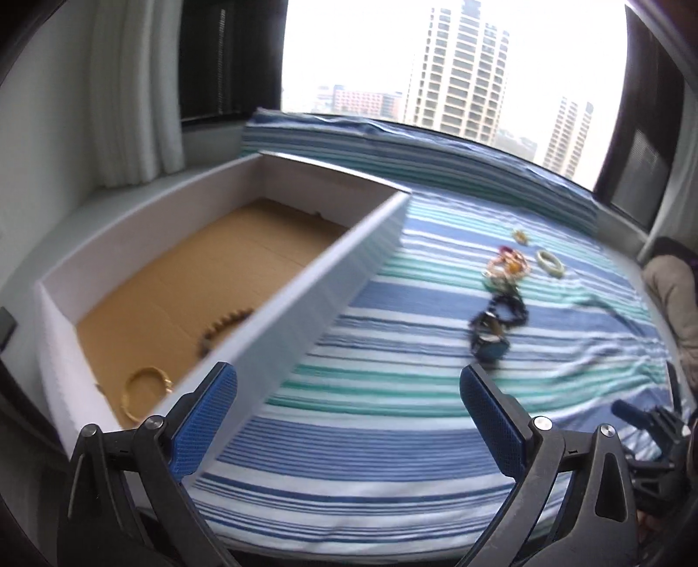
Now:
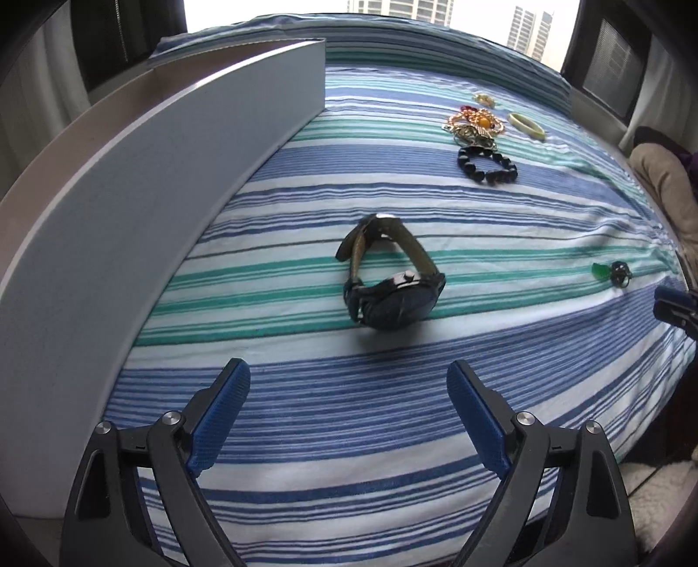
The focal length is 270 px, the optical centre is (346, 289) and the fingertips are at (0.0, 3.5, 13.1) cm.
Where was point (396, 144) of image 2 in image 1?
[449, 290]
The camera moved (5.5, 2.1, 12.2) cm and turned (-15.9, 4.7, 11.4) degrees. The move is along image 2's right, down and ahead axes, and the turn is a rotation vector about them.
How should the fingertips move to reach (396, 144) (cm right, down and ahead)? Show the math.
In image 1: (449, 290)
Lens distortion: too large to triangulate
Estimated depth ≈ 24.4 cm
Right of the camera ≈ 5.0 cm
Down from the camera ≈ -14.7 cm
From the fingertips = (right, down, depth) − fingertips = (5.0, -14.7, 24.4) − (0.0, 3.5, 13.1) = (5.0, -18.2, 11.3) cm
Between the fingers? no
